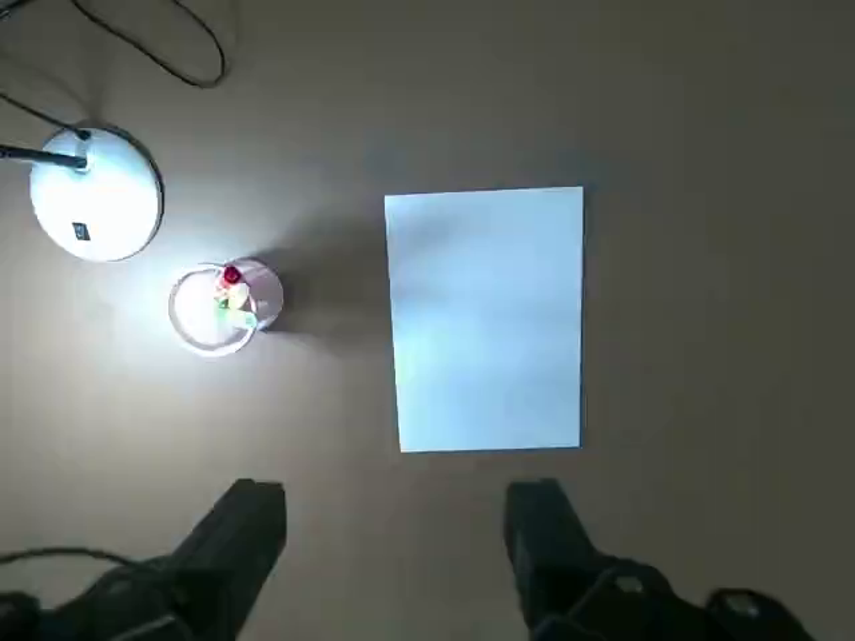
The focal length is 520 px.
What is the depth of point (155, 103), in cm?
53.6
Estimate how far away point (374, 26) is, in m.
0.517
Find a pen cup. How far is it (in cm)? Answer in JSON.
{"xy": [223, 307], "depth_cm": 51.0}
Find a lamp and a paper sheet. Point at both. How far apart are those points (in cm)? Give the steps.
Lamp: pixel (92, 194), depth ≈ 53.1 cm
Paper sheet: pixel (485, 318), depth ≈ 57.8 cm
Difference in the image plane ≈ 43.1 cm
Depth difference = 57.8 − 53.1 = 4.7 cm
Distance = √(difference in the image plane² + depth difference²) = √(43.1² + 4.7²) = 43.4 cm
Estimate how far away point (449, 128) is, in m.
0.536
